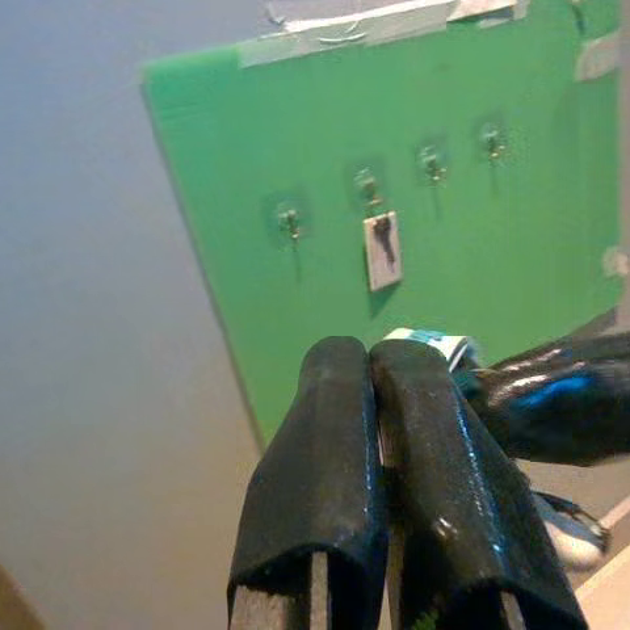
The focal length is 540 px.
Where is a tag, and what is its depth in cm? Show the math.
Location: (379, 229)
Endpoints: (379, 215), (386, 285)
Span in the image = sqrt((386 - 379)^2 + (285 - 215)^2) = 70 px
True span ≈ 7.9 cm
Distance = focal length * true span / span in the image = 540 * 7.9 / 70 = 60.9 cm
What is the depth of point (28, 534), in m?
0.517
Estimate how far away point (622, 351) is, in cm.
13.9
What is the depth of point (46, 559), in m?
0.534
